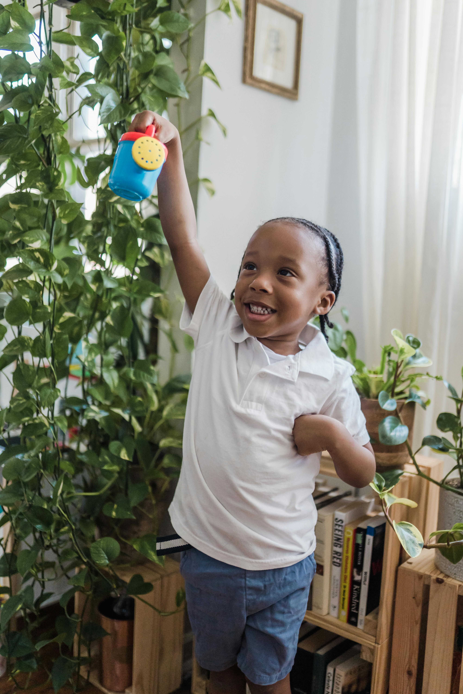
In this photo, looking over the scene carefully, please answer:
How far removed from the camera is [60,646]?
1246 millimetres

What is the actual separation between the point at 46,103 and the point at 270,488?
0.83m

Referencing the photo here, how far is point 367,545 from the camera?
121cm

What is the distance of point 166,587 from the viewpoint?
1.39 metres

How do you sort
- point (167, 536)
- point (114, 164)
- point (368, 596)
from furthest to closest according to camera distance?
point (368, 596) > point (167, 536) > point (114, 164)

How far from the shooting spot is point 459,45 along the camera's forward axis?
1.32m

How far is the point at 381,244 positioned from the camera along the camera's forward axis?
1.53 metres

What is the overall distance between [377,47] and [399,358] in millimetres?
859

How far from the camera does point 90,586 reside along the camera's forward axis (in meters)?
1.30

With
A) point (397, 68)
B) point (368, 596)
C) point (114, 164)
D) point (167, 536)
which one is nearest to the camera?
point (114, 164)

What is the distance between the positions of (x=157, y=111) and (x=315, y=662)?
122cm

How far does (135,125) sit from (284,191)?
755mm

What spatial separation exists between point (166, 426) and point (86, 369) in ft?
0.97

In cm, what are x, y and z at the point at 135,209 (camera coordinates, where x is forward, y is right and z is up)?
(124, -20, 29)

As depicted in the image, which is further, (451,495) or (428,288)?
(428,288)

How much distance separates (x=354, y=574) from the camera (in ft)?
4.01

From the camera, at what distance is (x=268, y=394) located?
0.90 m

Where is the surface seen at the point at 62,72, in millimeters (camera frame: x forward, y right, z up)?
(1066, -309, 502)

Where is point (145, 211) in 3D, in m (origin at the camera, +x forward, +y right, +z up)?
(1.64, -0.24, 0.38)

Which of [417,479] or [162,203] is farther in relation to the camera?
[417,479]

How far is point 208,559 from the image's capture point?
2.99ft

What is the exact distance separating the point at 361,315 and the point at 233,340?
0.76 meters

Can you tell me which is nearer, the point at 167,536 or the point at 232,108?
the point at 167,536
